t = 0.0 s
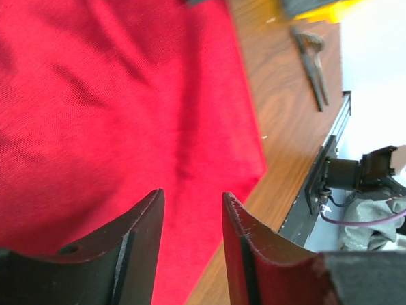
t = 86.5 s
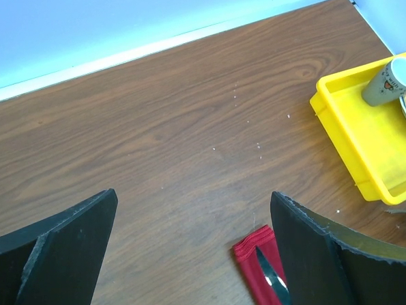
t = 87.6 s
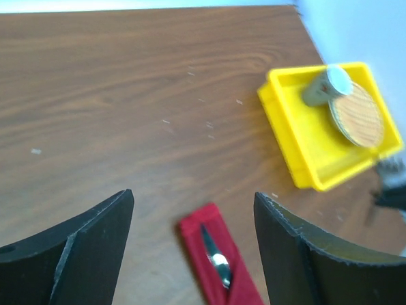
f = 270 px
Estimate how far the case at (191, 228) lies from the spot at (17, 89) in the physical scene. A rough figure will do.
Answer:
The real-world distance between the spot at (17, 89) and the case at (191, 228) is approximately 305 millimeters.
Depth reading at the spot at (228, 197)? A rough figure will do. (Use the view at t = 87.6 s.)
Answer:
From the look of it, the spot at (228, 197) is 457 millimeters from the camera.
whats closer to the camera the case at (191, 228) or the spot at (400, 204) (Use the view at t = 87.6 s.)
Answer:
Between the case at (191, 228) and the spot at (400, 204), the one closer to the camera is the spot at (400, 204).
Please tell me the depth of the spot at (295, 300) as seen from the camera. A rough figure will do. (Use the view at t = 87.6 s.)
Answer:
From the look of it, the spot at (295, 300) is 80 millimeters from the camera.
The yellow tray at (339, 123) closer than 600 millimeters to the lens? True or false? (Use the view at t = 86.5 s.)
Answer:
True.
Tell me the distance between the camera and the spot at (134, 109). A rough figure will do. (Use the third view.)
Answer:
The spot at (134, 109) appears at a camera distance of 425 millimeters.
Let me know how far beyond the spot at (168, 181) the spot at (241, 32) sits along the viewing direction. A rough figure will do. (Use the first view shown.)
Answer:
Taking the spot at (168, 181) as the reference, the spot at (241, 32) is farther away by 66 millimeters.
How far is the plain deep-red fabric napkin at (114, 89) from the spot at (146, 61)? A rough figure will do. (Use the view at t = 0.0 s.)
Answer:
The Euclidean distance from the plain deep-red fabric napkin at (114, 89) to the spot at (146, 61) measures 32 millimeters.
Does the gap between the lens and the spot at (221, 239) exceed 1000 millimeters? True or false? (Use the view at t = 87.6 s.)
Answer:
False.
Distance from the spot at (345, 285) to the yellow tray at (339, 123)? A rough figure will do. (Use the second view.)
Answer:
distance from the yellow tray at (339, 123) to the spot at (345, 285) is roughly 445 millimeters
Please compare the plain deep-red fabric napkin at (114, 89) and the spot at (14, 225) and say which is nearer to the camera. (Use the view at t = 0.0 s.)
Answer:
Between the plain deep-red fabric napkin at (114, 89) and the spot at (14, 225), the one more in the foreground is the spot at (14, 225).
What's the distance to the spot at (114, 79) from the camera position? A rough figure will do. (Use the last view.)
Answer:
Measured from the camera, the spot at (114, 79) is 424 millimeters away.
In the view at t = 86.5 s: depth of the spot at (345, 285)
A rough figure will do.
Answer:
The spot at (345, 285) appears at a camera distance of 70 millimeters.
